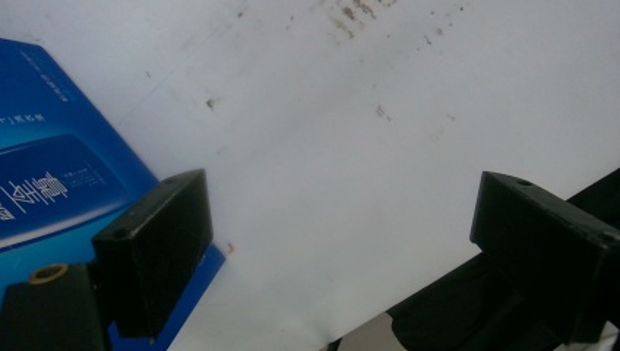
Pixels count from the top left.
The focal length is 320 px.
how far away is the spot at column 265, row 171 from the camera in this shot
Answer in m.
0.285 meters
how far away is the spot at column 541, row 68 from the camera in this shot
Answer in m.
0.250 meters
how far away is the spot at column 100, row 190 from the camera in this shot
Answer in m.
0.226 meters
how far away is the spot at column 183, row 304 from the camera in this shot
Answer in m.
0.230 meters
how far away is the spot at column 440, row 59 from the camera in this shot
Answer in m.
0.252 meters
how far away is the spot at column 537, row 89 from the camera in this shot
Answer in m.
0.254 meters
